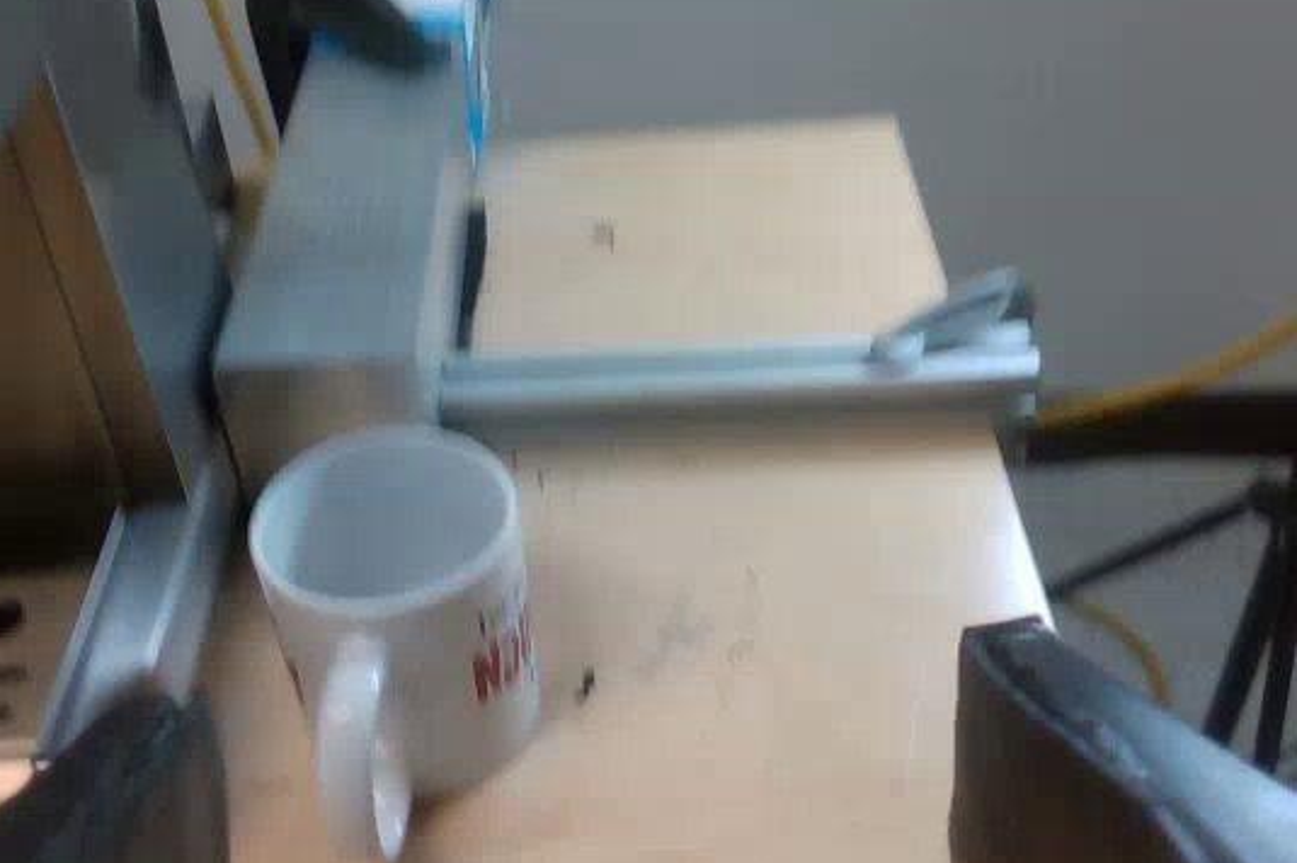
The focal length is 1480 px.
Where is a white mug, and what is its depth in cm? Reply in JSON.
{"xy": [408, 629], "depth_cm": 42.6}
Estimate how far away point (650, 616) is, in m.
0.534
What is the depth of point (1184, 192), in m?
1.430
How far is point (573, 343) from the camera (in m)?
0.669
